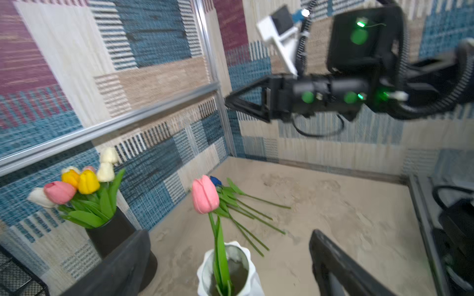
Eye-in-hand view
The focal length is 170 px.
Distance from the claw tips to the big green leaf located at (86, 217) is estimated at 39.1 cm.
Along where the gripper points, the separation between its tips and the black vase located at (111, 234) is 18.9 cm.
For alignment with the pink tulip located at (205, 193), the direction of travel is left.
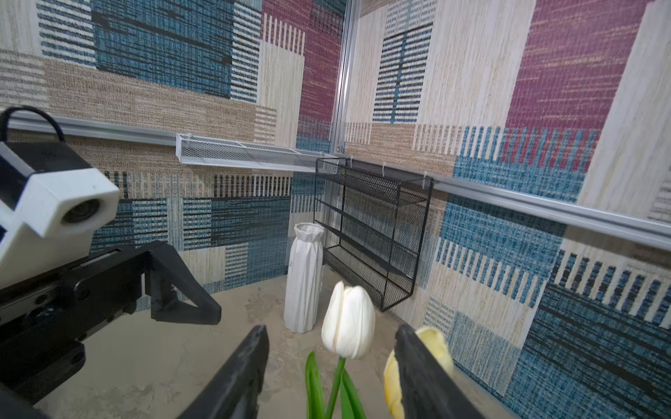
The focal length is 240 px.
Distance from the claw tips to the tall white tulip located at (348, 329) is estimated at 6.7 cm.
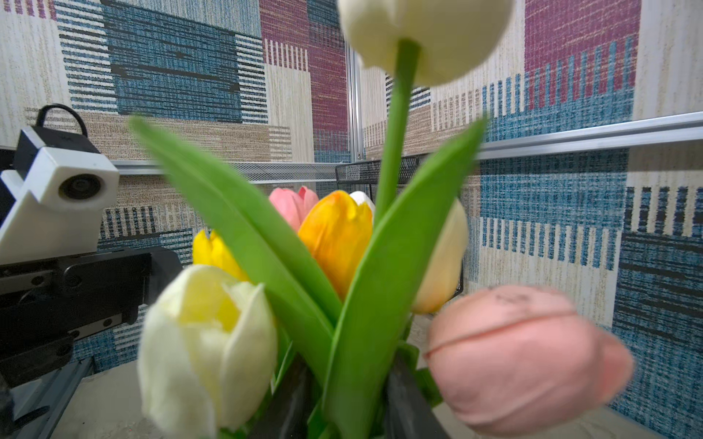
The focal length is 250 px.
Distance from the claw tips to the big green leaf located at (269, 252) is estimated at 5.2 cm.
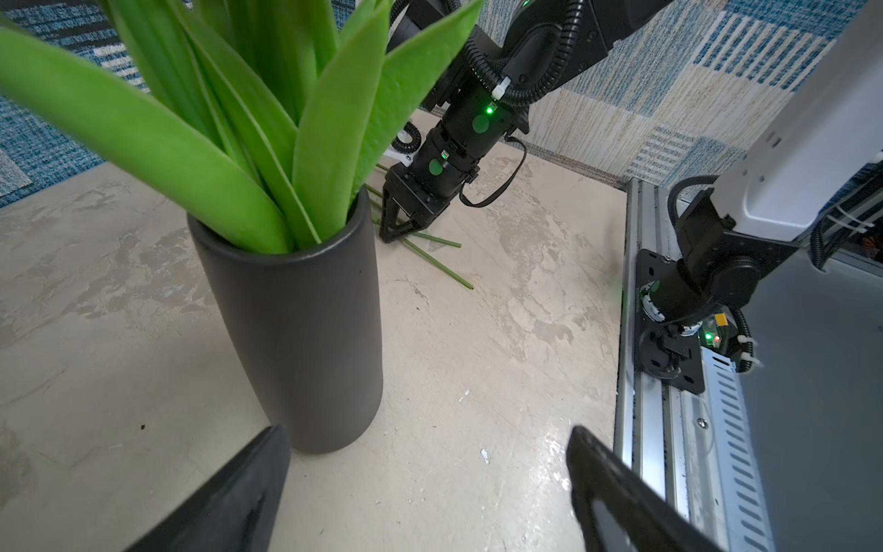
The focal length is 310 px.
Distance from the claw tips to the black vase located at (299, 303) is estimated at 6.8 cm.
